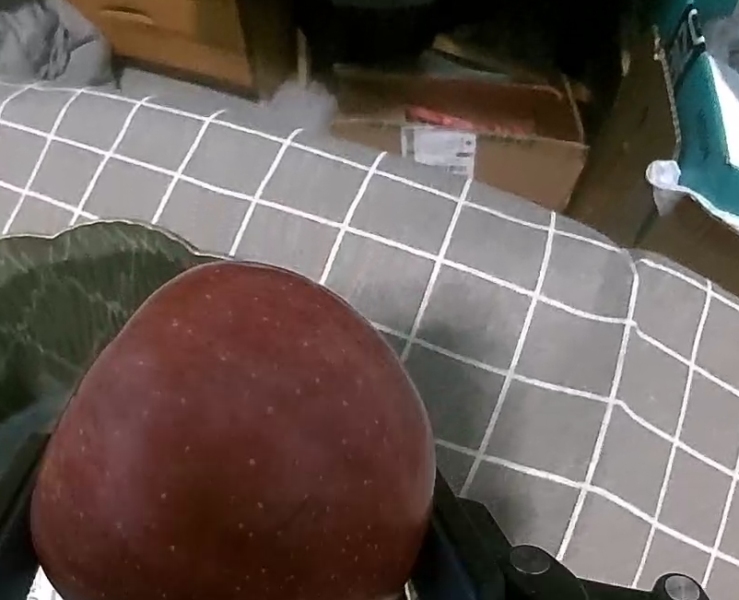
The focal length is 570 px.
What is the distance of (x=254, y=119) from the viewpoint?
0.25m

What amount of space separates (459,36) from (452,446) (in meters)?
0.62

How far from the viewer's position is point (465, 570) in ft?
0.26

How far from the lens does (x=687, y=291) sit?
0.704 feet

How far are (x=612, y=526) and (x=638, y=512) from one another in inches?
0.54

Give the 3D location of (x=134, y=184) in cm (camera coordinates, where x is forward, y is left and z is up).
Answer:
(24.0, 10.5, 5.3)

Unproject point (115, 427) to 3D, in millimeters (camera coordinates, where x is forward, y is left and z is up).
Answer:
(66, 32, -17)

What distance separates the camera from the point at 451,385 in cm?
20.9

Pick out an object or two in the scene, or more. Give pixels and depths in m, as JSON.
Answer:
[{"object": "big dark red apple", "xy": [236, 460], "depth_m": 0.065}]

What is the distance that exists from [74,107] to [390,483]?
0.26m

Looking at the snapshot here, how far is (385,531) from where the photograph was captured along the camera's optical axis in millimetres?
77

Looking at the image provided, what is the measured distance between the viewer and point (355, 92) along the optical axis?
626mm

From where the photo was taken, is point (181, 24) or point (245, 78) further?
point (245, 78)

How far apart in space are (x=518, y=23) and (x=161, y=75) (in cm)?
51.8

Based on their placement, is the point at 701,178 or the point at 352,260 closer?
the point at 352,260

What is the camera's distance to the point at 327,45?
0.65 meters

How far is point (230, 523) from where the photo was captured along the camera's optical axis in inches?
2.56

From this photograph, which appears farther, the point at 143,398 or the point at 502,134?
the point at 502,134
